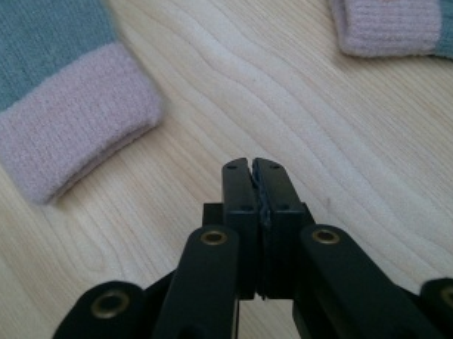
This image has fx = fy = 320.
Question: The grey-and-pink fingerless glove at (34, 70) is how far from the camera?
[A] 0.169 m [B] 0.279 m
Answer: A

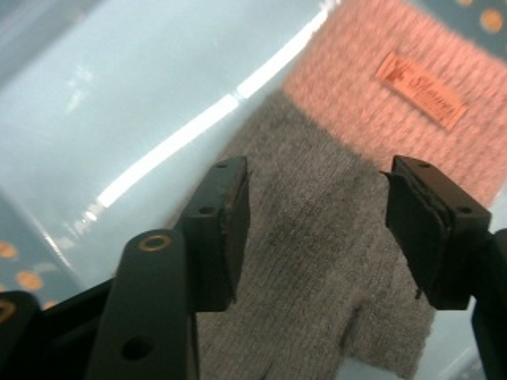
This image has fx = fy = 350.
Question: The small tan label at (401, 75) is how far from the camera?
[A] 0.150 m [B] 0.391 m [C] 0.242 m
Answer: A

